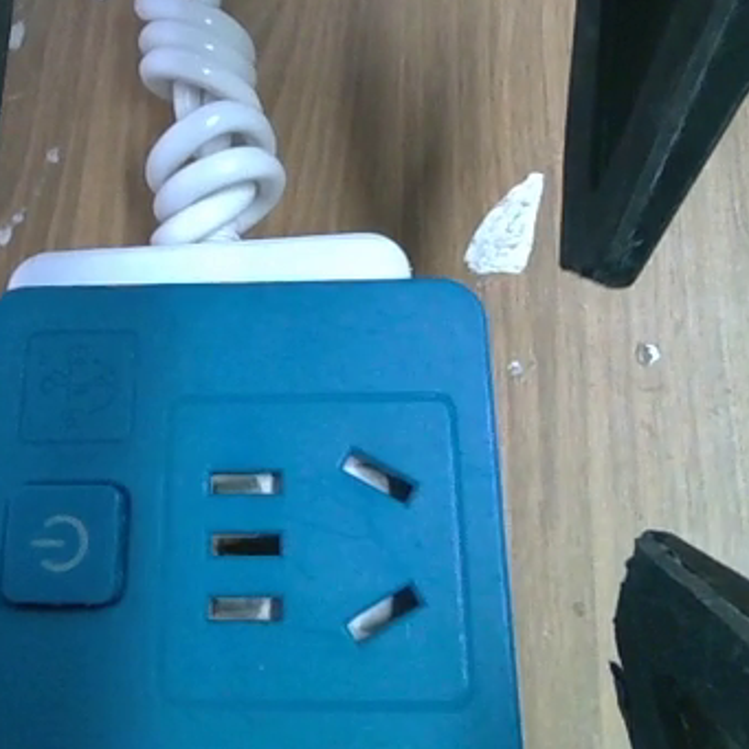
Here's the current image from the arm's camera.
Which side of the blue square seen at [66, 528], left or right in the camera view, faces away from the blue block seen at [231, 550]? left
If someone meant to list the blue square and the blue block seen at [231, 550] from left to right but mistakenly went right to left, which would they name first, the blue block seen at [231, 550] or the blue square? the blue block
